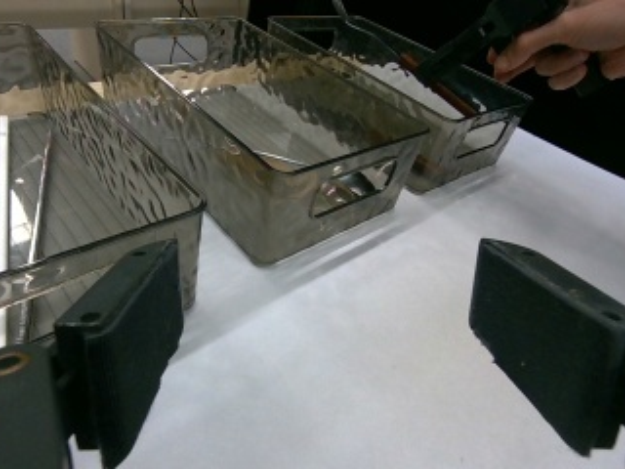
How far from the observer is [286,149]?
0.404m

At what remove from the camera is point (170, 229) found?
7.48 inches

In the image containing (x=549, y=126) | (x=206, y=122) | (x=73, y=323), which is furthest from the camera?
(x=549, y=126)

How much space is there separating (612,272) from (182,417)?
363 mm

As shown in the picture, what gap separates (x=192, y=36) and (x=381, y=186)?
25.9 centimetres

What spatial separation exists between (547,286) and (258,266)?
0.220 meters

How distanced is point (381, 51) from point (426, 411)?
465 mm

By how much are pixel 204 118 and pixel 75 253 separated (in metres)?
0.137

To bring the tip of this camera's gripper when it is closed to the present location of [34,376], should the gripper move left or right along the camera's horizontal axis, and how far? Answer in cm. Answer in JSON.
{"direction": "left", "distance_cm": 4.4}

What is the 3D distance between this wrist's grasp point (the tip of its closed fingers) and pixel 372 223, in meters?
0.238

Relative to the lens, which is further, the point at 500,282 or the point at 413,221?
the point at 413,221

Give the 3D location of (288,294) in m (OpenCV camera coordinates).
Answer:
(-0.016, 0.038, 0.270)

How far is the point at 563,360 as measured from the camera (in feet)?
0.250

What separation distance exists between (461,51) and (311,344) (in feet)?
0.953

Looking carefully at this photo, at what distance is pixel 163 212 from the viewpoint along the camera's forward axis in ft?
0.792

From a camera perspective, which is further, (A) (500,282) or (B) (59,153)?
(B) (59,153)

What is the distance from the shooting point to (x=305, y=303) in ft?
0.879

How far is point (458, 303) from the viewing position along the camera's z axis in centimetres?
29.8

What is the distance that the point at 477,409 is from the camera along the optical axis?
23.7 cm

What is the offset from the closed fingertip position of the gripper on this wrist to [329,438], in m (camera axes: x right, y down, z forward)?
(0.003, 0.093, 0.093)

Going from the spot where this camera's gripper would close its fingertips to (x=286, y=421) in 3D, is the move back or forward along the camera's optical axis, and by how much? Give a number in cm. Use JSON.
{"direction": "forward", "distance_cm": 9.5}

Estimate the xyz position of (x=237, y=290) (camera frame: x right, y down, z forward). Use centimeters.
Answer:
(-4.7, 3.5, 26.4)

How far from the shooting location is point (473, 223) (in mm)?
379

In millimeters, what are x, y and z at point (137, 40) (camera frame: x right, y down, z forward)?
(-164, -182, 385)

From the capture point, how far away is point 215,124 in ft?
0.854

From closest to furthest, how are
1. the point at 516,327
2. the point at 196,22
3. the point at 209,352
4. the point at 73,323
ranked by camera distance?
the point at 73,323, the point at 516,327, the point at 209,352, the point at 196,22
